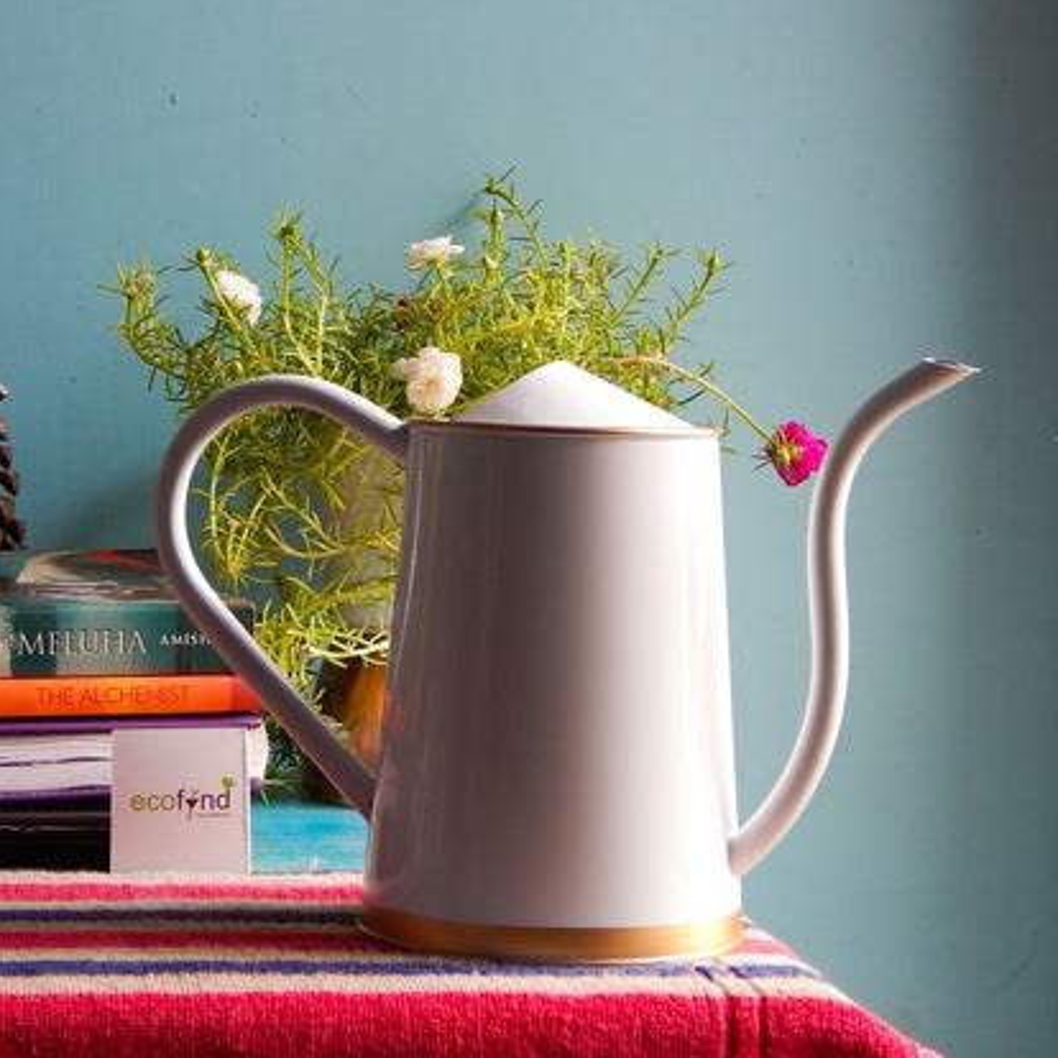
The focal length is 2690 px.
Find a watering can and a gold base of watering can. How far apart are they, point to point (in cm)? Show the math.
Watering can: pixel (555, 668), depth ≈ 104.8 cm
Gold base of watering can: pixel (555, 941), depth ≈ 104.2 cm
Gap across the image ≈ 10.6 cm
Depth gap = 104.8 - 104.2 = 0.6 cm
Distance = sqrt(gap across the image^2 + depth gap^2) = sqrt(10.6^2 + 0.6^2) = 10.6 cm
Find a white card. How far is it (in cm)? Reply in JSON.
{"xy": [180, 801], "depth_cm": 121.8}
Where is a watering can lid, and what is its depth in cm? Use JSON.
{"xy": [568, 405], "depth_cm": 108.7}
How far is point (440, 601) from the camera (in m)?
1.068
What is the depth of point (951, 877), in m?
1.780
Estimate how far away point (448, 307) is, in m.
1.557
